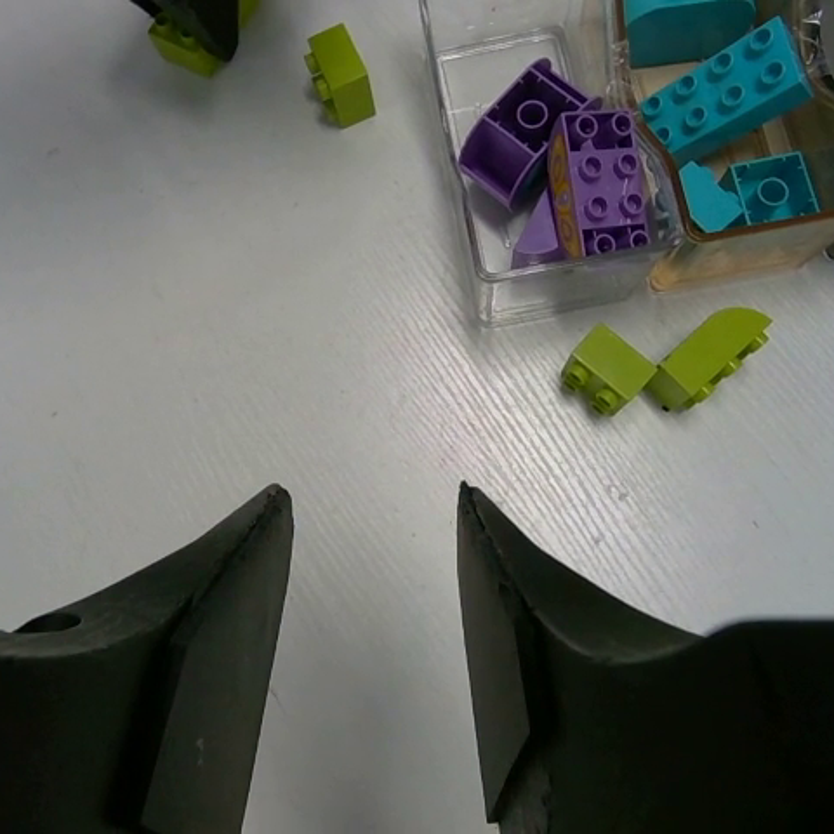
[request] If the lime green lego at (341, 82) rolls and bumps the purple lego at (596, 178), does the purple lego at (596, 178) get pushed right or left as the camera sees it?
[reply] right
[request] In the camera image, is it false that the lime green lego at (341, 82) isn't on the purple lego at (596, 178)'s left?
[reply] yes
